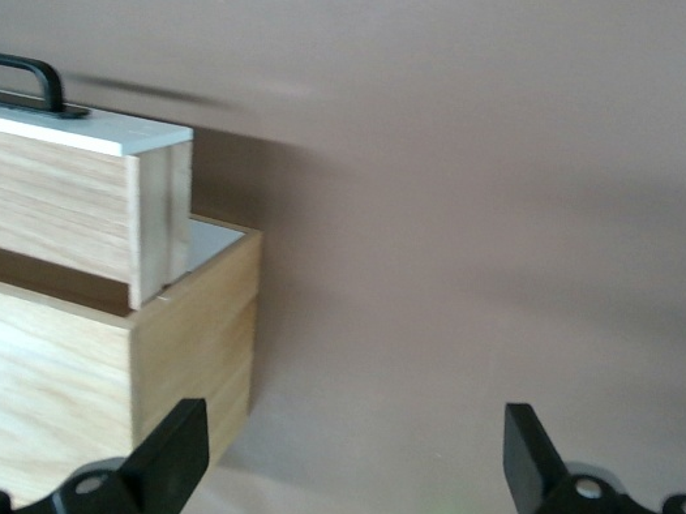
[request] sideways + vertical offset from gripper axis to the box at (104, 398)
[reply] Shift 19.9 centimeters left and 8.7 centimeters down.
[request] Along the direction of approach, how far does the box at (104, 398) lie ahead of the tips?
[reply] Around 19.6 centimeters to go.
